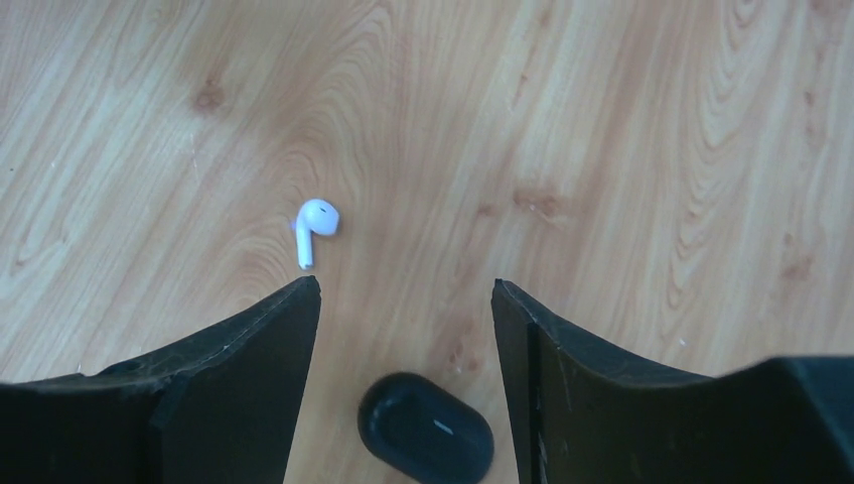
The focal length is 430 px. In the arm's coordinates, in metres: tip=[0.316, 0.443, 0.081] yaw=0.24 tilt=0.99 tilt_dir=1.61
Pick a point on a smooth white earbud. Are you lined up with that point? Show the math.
Smooth white earbud: pixel (318, 216)
Spot straight below the gripper: (374, 287)
Offset right in the picture ≈ -0.027 m
Offset up in the picture ≈ 0.033 m
Picture right, in the arm's axes = (cos(yaw), sin(yaw)) = (cos(0.24), sin(0.24)) = (0.971, 0.238)
Picture up, in the arm's axes = (-sin(yaw), cos(yaw)) = (-0.238, 0.971)
Move = offset right × picture right + offset up × picture up = -0.027 × (0.971, 0.238) + 0.033 × (-0.238, 0.971) = (-0.034, 0.026) m
New position = tip + move = (0.316, 0.443) + (-0.034, 0.026) = (0.282, 0.469) m
Length of the move = √((-0.034)² + 0.026²) = 0.043 m
Lined up (within 0.02 m)? 0.043 ≥ 0.02, so no
